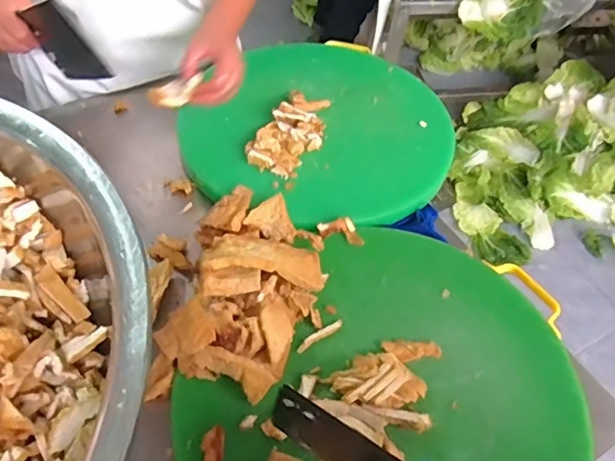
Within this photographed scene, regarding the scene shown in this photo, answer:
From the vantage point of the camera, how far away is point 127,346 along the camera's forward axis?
398 mm

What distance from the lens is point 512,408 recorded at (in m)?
0.544

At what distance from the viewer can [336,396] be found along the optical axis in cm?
53.7

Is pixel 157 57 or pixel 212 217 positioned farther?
pixel 157 57

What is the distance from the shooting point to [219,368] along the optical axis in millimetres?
533

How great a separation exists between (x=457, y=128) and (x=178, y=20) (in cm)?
156.2

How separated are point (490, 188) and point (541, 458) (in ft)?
5.016

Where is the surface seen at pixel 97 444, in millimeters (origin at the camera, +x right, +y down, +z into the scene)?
(-138, 141, 351)

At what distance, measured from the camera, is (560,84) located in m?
2.039

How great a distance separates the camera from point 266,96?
830 millimetres

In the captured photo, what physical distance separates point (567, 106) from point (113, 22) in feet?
5.722

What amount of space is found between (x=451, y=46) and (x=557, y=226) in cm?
117.1

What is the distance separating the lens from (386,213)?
713mm

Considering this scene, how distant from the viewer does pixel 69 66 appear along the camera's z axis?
0.752 meters

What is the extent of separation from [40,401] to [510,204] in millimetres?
1742

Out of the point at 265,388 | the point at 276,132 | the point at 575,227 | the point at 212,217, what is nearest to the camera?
the point at 265,388

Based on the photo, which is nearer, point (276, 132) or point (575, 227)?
point (276, 132)

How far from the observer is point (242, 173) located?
719mm

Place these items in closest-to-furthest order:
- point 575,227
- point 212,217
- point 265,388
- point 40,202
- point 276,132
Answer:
point 265,388
point 40,202
point 212,217
point 276,132
point 575,227

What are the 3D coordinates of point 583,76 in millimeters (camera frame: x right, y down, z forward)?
(1060, -593, 2060)

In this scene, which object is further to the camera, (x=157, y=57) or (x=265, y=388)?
(x=157, y=57)

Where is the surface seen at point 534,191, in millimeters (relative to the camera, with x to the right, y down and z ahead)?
(795, -138, 1876)

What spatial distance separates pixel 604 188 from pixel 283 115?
1696 millimetres
